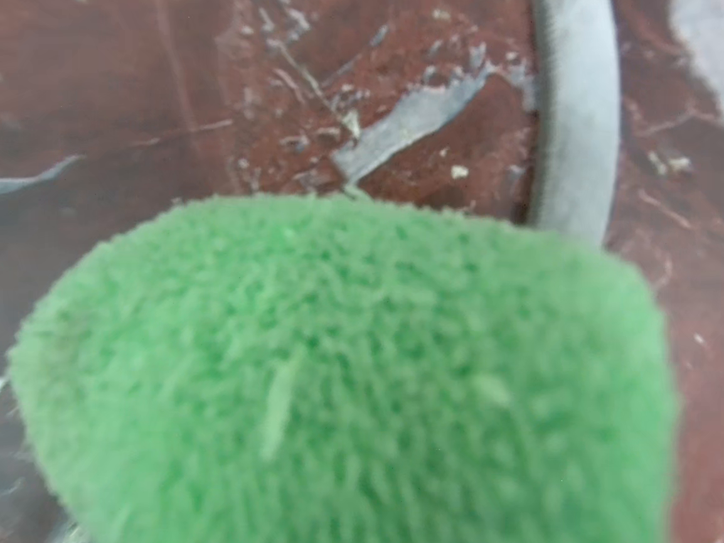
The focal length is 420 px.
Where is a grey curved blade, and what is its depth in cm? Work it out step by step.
Location: (578, 103)
Opposite edges: (535, 78), (619, 75)
Span in the image = √((619 - 535)² + (78 - 75)²) = 84 px
Physical span ≈ 1.5 cm
Depth = focal length × physical span / span in the image = 420 × 1.5 / 84 = 7.5 cm
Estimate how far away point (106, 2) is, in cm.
8.4
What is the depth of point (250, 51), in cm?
8.6
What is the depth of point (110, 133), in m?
0.096
